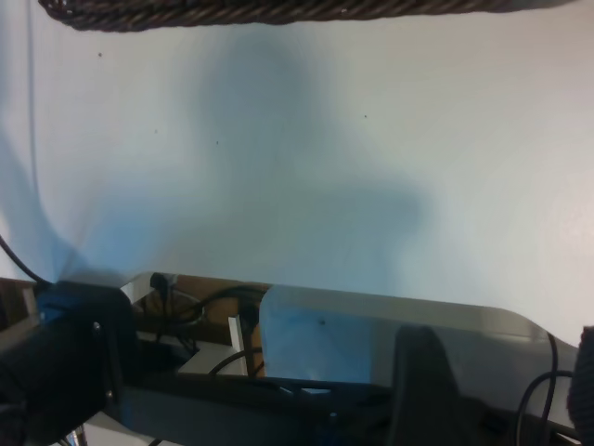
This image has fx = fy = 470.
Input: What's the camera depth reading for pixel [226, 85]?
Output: 15.7 in
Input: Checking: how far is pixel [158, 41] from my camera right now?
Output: 16.6 in
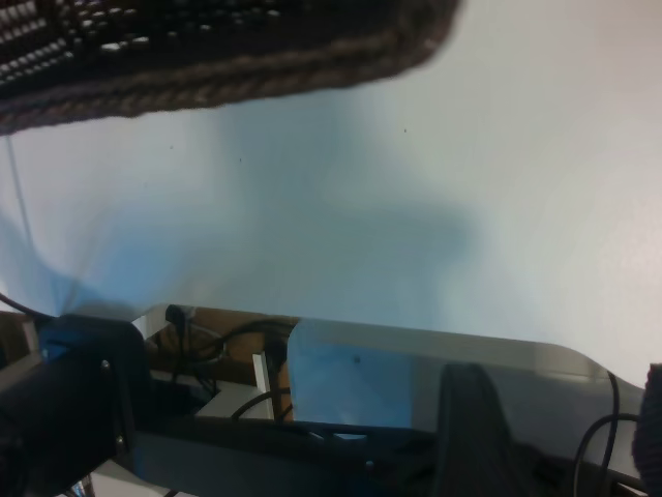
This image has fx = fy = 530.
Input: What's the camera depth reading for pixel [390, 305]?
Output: 15.1 in
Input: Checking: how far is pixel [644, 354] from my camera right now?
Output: 12.3 in
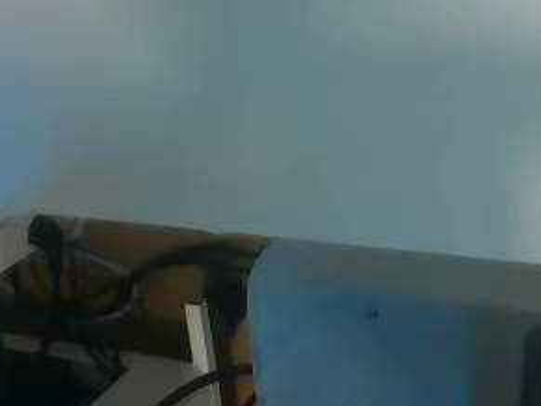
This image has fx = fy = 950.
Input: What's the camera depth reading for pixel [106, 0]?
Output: 17.2 in
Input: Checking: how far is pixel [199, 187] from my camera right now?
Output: 17.5 in
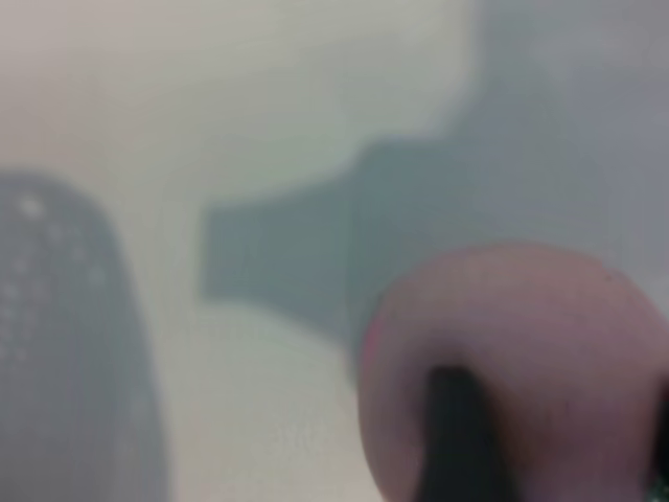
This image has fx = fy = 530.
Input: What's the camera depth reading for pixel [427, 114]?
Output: 5.9 in
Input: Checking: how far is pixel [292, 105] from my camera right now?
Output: 6.1 in
